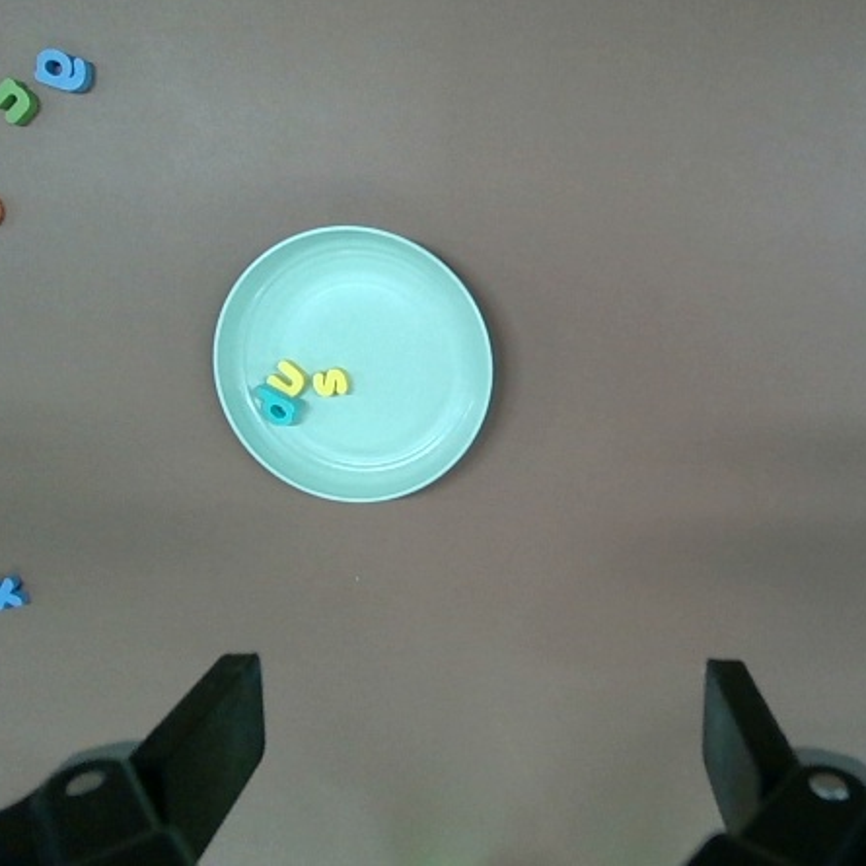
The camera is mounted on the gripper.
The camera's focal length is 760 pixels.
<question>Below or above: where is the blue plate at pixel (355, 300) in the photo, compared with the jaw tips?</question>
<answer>In the photo, the blue plate at pixel (355, 300) is above the jaw tips.</answer>
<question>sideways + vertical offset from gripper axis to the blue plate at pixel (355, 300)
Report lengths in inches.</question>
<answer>To line the gripper up with the blue plate at pixel (355, 300) in its own frame, it should move 4.7 inches left and 3.5 inches up.</answer>
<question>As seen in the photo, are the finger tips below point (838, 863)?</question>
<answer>No.</answer>
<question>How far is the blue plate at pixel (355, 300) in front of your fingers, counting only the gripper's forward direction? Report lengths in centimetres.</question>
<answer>The forward offset of the blue plate at pixel (355, 300) from the gripper's fingertips along the gripper's pointing direction is 39.7 centimetres.</answer>
